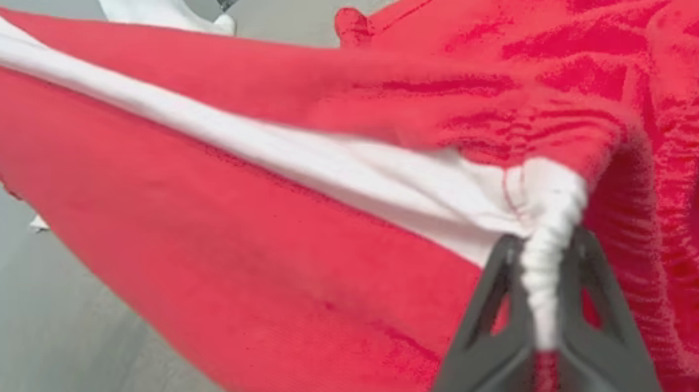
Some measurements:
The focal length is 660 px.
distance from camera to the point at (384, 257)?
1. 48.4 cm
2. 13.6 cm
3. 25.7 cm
2
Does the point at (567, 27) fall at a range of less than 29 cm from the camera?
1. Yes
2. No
1
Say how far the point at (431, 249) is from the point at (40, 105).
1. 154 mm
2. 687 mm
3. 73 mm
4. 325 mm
1
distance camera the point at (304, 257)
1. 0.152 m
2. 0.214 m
1
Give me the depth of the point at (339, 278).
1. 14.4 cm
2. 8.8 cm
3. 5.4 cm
1
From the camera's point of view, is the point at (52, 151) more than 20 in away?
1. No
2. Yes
1
